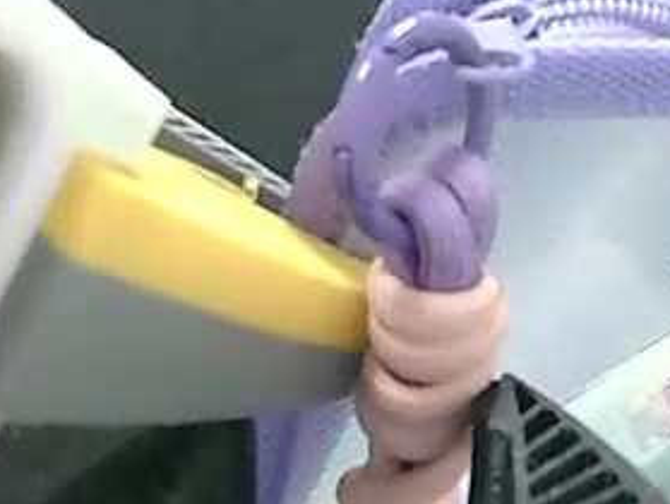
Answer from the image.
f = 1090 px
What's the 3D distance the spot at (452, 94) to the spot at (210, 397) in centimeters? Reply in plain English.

Looks like 4.5 centimeters.

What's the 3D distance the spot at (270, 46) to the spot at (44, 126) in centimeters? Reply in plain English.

Looks like 41.0 centimeters.

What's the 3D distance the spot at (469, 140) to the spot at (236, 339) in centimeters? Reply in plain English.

Looks like 3.9 centimeters.

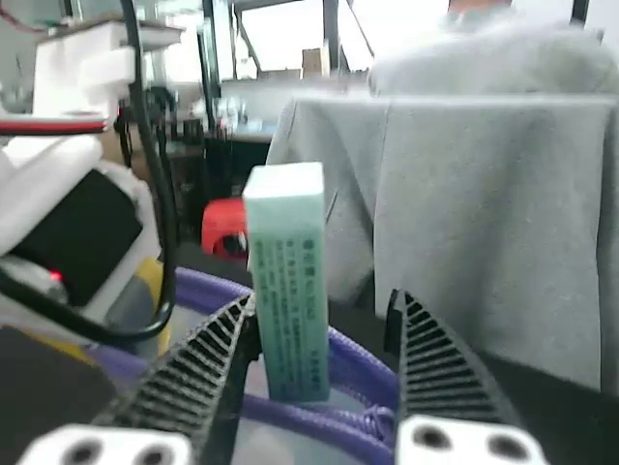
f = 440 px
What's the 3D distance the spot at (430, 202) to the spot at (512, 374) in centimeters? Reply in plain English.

Looks like 21.8 centimeters.

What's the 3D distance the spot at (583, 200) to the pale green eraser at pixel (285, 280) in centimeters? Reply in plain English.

Looks like 45.2 centimeters.

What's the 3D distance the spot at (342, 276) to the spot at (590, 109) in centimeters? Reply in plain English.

Looks like 35.9 centimeters.

